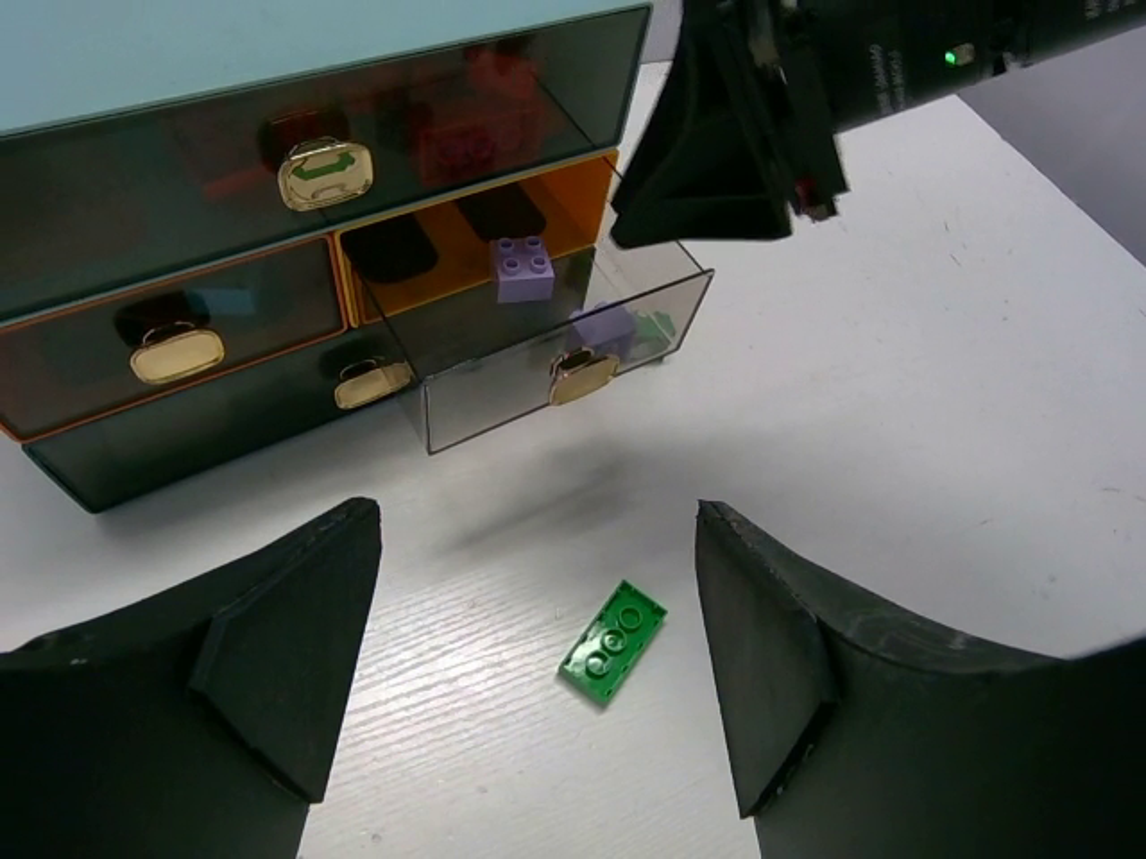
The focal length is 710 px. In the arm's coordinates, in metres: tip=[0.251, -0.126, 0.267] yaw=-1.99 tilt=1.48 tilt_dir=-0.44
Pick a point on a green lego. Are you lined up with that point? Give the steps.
Green lego: pixel (611, 645)
Where the gripper would land if lowered vertically: (475, 746)
Gap right in the image ≈ 0.071 m
Gap up in the image ≈ 0.054 m
Image right, in the arm's axes = (cos(yaw), sin(yaw)) = (cos(-1.99), sin(-1.99)) = (-0.407, -0.913)
Image up, in the arm's axes = (-sin(yaw), cos(yaw)) = (0.913, -0.407)
Move = gap right × image right + gap up × image up = 0.071 × (-0.407, -0.913) + 0.054 × (0.913, -0.407) = (0.020, -0.087) m
Goal = tip + move = (0.251, -0.126) + (0.020, -0.087) = (0.271, -0.213) m
Distance to move = √(0.020² + (-0.087)²) = 0.089 m
Lined up (within 0.02 m)? 0.089 ≥ 0.02, so no
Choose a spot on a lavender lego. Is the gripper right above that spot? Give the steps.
Lavender lego: pixel (523, 267)
Where the gripper would land if lowered vertically: (475, 746)
Gap right in the image ≈ 0.006 m
Gap up in the image ≈ 0.230 m
Image right, in the arm's axes = (cos(yaw), sin(yaw)) = (cos(-1.99), sin(-1.99)) = (-0.407, -0.913)
Image up, in the arm's axes = (-sin(yaw), cos(yaw)) = (0.913, -0.407)
Move = gap right × image right + gap up × image up = 0.006 × (-0.407, -0.913) + 0.230 × (0.913, -0.407) = (0.208, -0.099) m
Goal = tip + move = (0.251, -0.126) + (0.208, -0.099) = (0.459, -0.225) m
Distance to move = √(0.208² + (-0.099)²) = 0.230 m
Lined up (within 0.02 m)? 0.230 ≥ 0.02, so no
